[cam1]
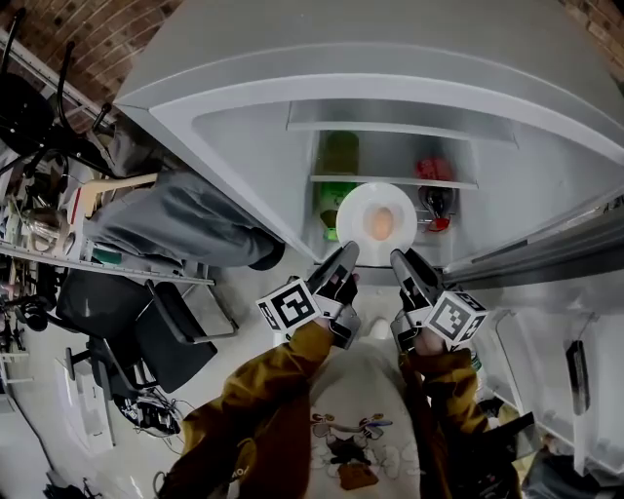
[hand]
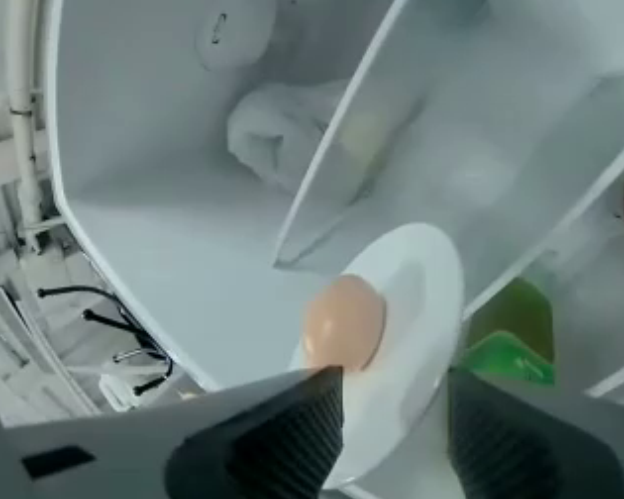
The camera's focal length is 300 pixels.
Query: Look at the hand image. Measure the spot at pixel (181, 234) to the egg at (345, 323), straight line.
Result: 0.295m.
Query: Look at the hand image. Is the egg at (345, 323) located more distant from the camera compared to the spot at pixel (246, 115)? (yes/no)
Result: No.
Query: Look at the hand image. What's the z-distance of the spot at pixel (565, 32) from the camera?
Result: 0.212m.
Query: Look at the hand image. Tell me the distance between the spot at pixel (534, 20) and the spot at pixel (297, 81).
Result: 0.364m.
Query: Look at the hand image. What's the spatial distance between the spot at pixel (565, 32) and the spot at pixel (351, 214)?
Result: 0.415m.
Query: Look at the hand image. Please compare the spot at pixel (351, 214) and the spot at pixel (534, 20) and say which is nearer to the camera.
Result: The spot at pixel (534, 20).
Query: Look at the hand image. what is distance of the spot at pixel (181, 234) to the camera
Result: 0.367m.
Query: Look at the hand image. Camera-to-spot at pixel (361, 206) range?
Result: 0.543m.
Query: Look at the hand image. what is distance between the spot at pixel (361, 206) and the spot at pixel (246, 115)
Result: 0.258m.
